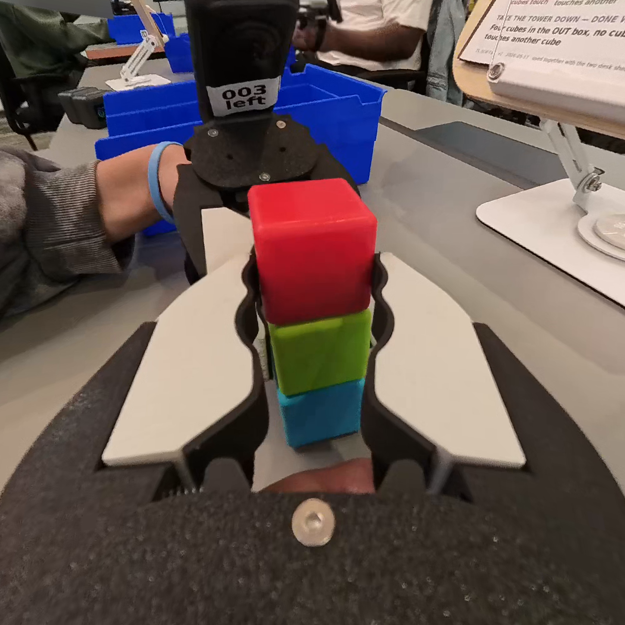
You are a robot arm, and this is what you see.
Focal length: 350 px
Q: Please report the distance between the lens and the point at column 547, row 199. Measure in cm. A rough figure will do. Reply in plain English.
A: Estimated at 35 centimetres.
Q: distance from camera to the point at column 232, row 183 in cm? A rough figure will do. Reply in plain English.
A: Maybe 18 centimetres.
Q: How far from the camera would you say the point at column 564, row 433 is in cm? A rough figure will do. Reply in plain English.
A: The camera is 7 centimetres from the point at column 564, row 433.
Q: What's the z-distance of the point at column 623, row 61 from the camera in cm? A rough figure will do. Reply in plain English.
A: It's roughly 19 centimetres from the lens.
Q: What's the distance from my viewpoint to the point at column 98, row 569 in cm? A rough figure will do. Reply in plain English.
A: The point at column 98, row 569 sits about 5 centimetres away.
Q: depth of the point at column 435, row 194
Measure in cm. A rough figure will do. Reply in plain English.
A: Estimated at 38 centimetres.
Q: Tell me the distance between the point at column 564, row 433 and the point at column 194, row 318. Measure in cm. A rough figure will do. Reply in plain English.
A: About 9 centimetres apart.
